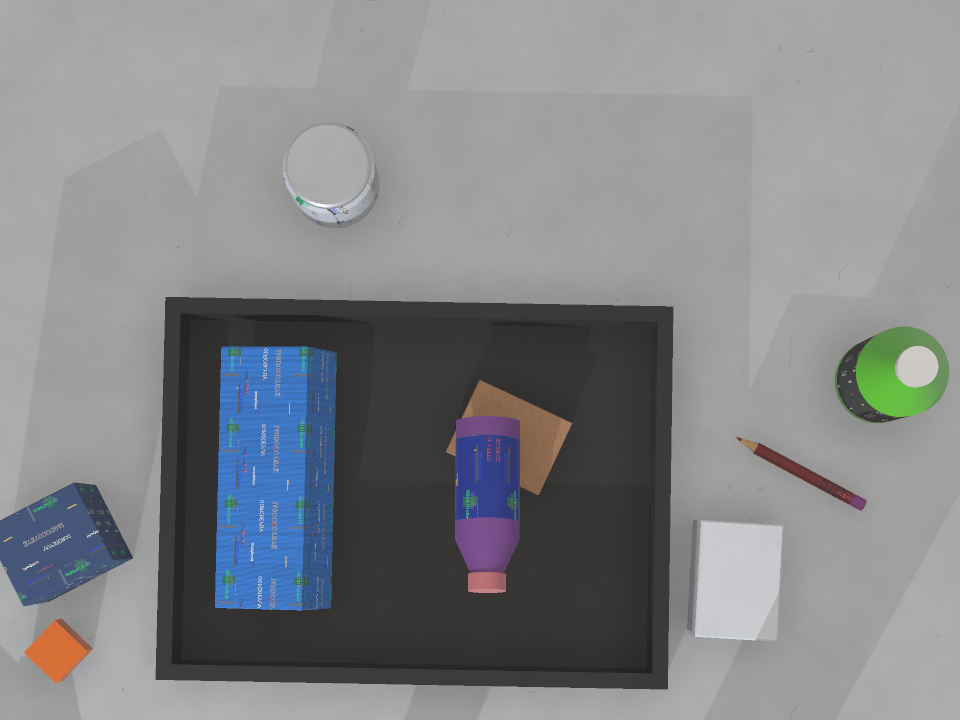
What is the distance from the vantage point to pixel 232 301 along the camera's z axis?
7.069 ft

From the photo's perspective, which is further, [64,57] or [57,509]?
[64,57]

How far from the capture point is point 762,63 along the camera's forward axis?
224.2 cm

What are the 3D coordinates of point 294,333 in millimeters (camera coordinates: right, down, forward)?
(-151, -22, 2225)

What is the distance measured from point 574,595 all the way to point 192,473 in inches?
12.78

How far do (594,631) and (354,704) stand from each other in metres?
0.20

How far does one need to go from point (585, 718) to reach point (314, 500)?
0.28 meters

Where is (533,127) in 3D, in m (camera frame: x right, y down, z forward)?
(0.044, -0.190, 2.239)

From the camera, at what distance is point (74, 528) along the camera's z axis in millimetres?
2095

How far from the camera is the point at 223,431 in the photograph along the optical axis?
84.84 inches

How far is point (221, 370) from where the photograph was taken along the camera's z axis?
84.98 inches

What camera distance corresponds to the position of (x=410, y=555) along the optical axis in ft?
7.26

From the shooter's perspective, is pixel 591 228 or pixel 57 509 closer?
pixel 57 509

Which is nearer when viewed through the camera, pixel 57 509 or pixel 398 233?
pixel 57 509

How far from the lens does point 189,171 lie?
2.24 metres

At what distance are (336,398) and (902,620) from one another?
19.38 inches

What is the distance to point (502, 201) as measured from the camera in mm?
2235
